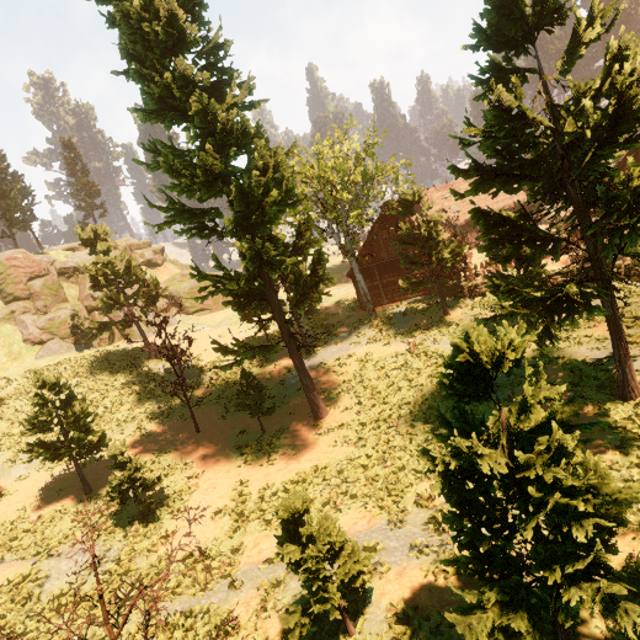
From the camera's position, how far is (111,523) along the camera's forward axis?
17087 millimetres

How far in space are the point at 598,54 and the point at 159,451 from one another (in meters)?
98.1

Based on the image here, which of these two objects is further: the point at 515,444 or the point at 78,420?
the point at 78,420

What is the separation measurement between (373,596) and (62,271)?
45954 millimetres

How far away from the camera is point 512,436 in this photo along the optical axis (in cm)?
606

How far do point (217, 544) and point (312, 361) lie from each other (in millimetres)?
13314

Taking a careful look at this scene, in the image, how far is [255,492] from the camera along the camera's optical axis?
56.4ft

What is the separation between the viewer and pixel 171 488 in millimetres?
18791

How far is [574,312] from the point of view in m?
10.8

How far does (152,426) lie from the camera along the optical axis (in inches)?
985

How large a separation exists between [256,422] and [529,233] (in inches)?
665

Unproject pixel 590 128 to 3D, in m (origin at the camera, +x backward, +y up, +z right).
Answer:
(-9.60, 4.88, 6.88)

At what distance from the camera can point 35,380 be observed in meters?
18.1

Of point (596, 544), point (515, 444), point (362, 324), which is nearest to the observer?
point (596, 544)

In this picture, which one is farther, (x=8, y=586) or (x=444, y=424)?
(x=8, y=586)

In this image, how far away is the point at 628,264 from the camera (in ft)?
74.1

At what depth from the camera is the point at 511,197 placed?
45854 millimetres

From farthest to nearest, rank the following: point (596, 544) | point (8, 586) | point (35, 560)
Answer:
point (35, 560) > point (8, 586) > point (596, 544)

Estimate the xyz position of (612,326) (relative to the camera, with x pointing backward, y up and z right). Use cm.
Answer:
(-1278, -19, 961)

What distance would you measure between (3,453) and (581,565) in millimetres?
28346

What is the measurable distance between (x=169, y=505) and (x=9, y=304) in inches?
1278

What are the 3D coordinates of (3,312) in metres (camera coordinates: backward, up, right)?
(-37.80, 0.88, -29.88)

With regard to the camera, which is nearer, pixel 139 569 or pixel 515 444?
pixel 515 444
